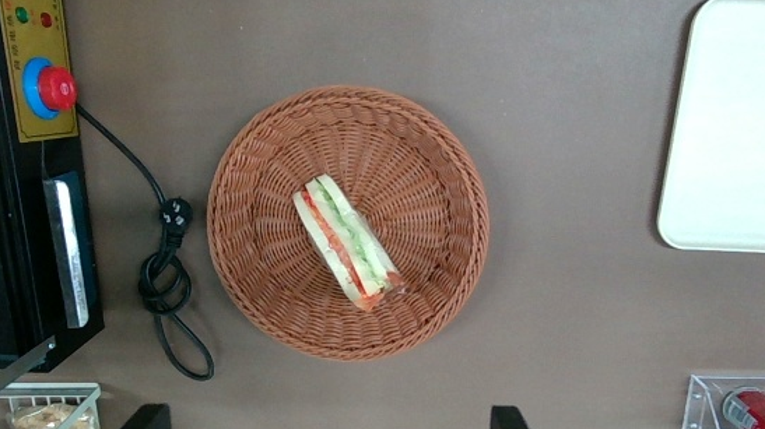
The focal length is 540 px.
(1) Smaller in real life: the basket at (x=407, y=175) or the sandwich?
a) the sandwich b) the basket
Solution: a
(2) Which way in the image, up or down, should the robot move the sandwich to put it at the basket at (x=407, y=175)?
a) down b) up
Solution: b
